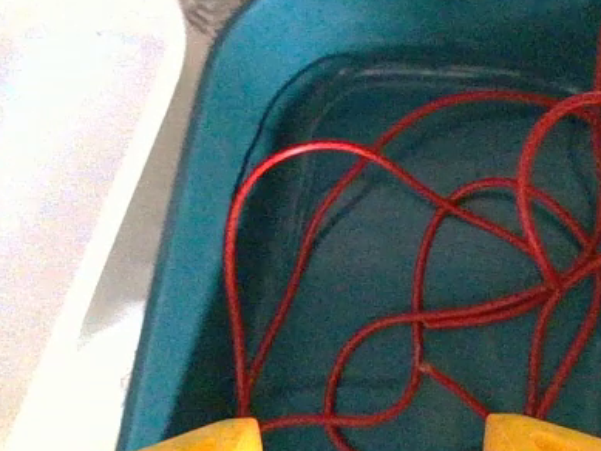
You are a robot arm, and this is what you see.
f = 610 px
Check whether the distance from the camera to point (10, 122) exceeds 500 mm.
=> No
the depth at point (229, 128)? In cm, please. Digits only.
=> 22.6
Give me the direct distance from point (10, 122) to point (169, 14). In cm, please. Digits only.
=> 13.9
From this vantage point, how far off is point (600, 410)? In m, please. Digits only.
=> 0.203
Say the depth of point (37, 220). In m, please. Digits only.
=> 0.303
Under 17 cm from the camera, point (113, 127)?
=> No
